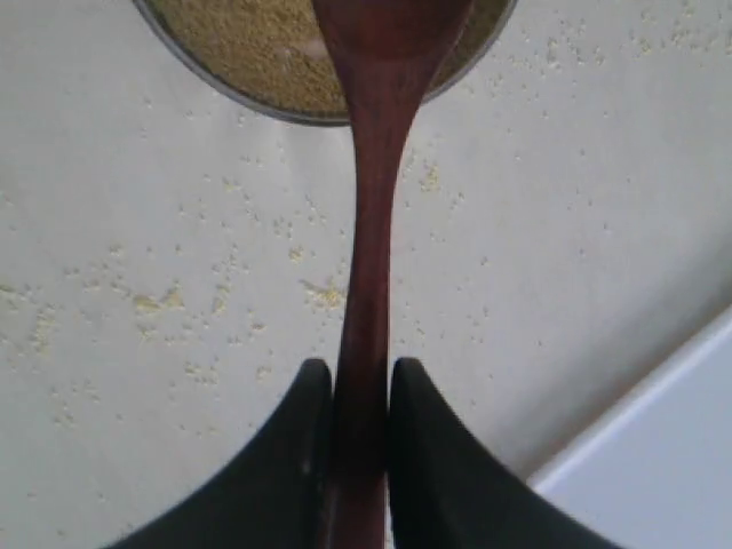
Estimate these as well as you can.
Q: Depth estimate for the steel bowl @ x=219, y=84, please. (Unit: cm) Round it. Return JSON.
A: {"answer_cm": 18}
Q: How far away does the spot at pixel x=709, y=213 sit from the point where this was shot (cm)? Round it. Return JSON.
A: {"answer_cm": 28}
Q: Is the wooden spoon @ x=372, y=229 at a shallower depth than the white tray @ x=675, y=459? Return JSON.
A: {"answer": true}
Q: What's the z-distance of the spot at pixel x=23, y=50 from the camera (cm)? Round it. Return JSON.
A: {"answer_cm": 23}
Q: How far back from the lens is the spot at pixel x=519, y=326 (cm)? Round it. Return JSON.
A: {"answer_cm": 28}
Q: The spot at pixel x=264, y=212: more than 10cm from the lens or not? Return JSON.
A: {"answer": true}
